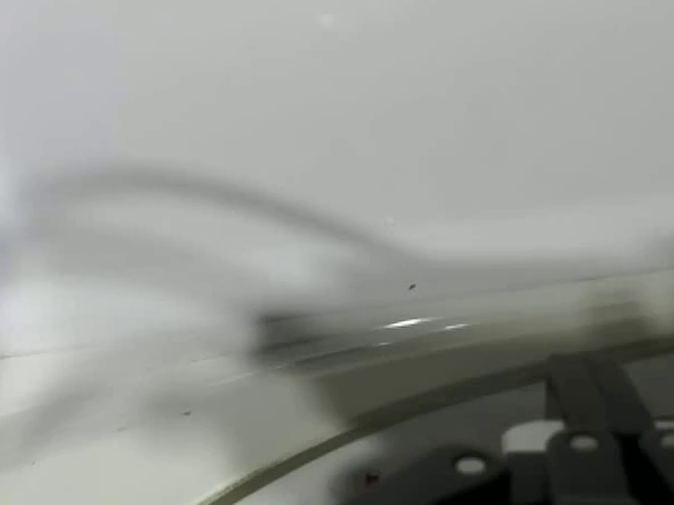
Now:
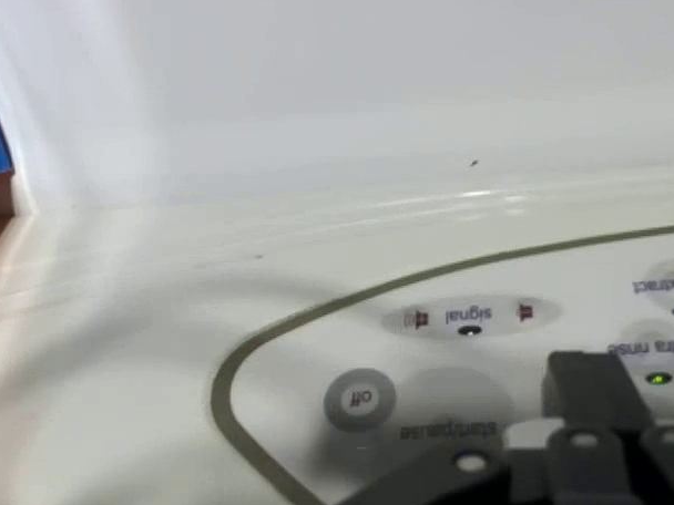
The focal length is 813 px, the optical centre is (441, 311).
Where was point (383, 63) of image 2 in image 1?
[308, 195]
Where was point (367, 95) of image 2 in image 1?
[292, 228]
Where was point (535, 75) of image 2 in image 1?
[473, 200]
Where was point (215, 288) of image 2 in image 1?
[141, 455]
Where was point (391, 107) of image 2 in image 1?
[320, 239]
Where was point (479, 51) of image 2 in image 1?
[412, 179]
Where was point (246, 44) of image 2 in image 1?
[153, 183]
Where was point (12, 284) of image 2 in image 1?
out of view
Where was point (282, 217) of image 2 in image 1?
[207, 359]
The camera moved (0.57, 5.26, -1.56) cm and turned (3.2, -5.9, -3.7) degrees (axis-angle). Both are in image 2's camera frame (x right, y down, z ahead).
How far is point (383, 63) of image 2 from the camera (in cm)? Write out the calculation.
Same point in image 1: (308, 195)
Lens distortion: small
Without the rotation = (308, 195) rotated by (-3.2, 5.9, 3.7) degrees = (400, 237)
Shift in y = 237 - 63 = 174 px
Pixels from centre = 237 - 311 = -74 px
Depth = (focal length * move down - pixels from centre * move ahead) / shift = (813 * 5.26 - (-74) * (-1.56)) / 174 = (4276.38 - 115.44) / 174 = 4160.94 / 174 = 23.9 cm
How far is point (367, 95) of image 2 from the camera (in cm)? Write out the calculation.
Same point in image 1: (292, 228)
Lens distortion: small
Without the rotation = (292, 228) rotated by (-3.2, 5.9, 3.7) degrees = (382, 268)
Shift in y = 268 - 95 = 173 px
Pixels from centre = 268 - 311 = -43 px
Depth = (focal length * move down - pixels from centre * move ahead) / shift = (813 * 5.26 - (-43) * (-1.56)) / 173 = (4276.38 - 67.08) / 173 = 4209.3 / 173 = 24.3 cm
